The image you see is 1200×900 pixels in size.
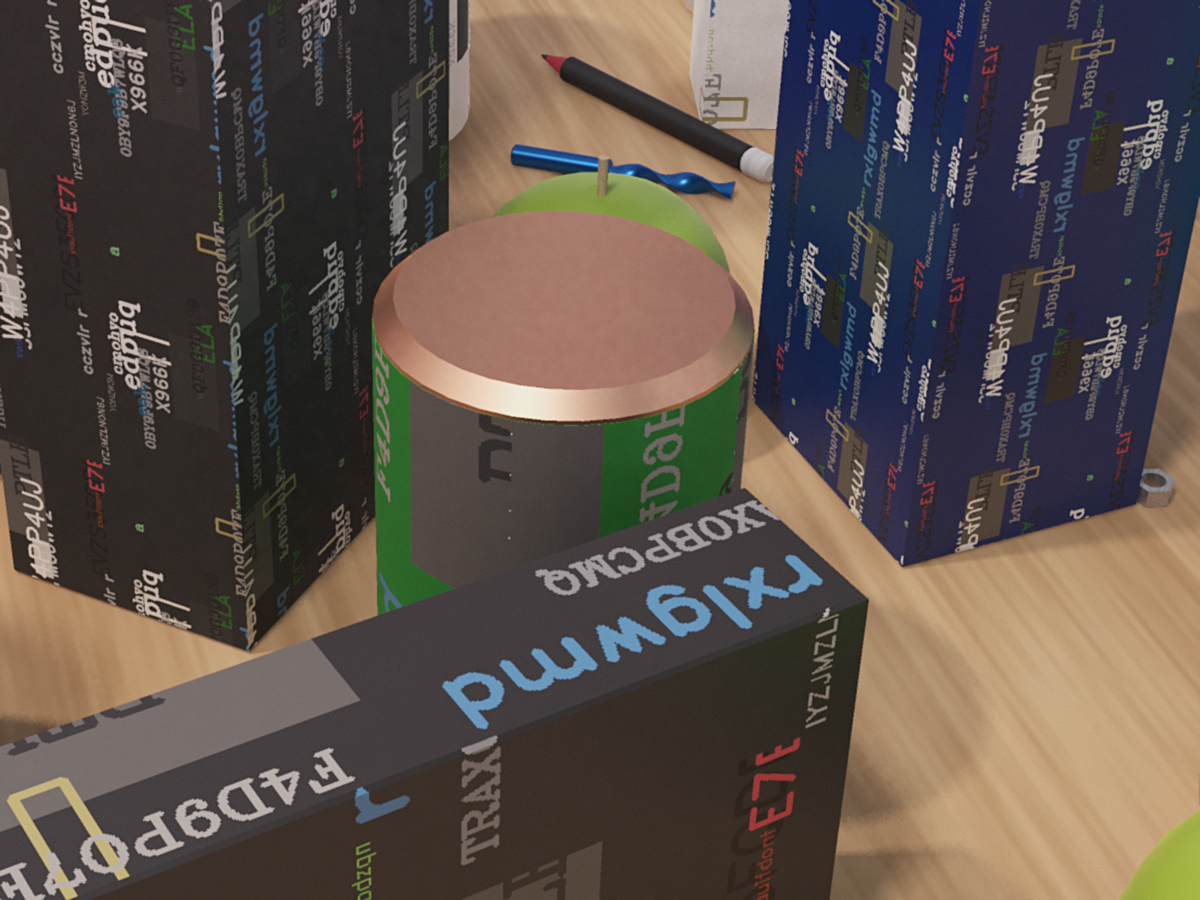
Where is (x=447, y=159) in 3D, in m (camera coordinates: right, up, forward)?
(-0.036, 0.069, 0.566)

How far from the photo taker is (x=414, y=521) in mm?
463

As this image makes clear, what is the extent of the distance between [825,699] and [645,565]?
1.57 inches

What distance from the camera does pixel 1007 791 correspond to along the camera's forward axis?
51.4 centimetres

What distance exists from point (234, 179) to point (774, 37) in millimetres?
302

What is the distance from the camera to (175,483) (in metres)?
0.522

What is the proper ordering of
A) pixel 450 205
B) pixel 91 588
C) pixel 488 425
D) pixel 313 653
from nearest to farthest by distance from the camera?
pixel 313 653, pixel 488 425, pixel 91 588, pixel 450 205

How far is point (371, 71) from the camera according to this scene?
0.518 meters

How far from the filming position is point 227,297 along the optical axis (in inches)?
19.17

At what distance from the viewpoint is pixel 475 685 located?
389 millimetres

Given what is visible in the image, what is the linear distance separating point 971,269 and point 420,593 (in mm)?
149

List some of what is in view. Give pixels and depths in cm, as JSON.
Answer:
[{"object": "pen", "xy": [664, 117], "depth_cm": 75.0}]

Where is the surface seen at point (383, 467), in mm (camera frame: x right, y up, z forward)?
(-42, -3, 469)

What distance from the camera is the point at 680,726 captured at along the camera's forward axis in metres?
0.403

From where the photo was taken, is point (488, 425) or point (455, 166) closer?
point (488, 425)

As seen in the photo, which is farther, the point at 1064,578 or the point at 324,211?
the point at 1064,578

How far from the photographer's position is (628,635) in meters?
0.401

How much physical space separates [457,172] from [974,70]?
259 millimetres
